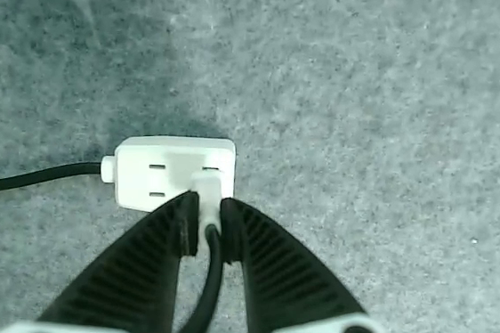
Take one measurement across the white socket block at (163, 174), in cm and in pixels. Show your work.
True size: about 5.2 cm
Edges: (101, 174), (234, 174)
Apparent size = 234 - 101 = 133 px
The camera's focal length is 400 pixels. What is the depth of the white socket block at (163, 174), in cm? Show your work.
Depth = focal length * true size / apparent size = 400 * 5.2 / 133 = 15.6 cm
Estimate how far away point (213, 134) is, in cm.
17.8
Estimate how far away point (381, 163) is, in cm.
18.0
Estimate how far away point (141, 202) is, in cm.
15.6
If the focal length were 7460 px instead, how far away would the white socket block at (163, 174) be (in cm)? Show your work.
Depth = focal length * true size / apparent size = 7460 * 5.2 / 133 = 291.7 cm
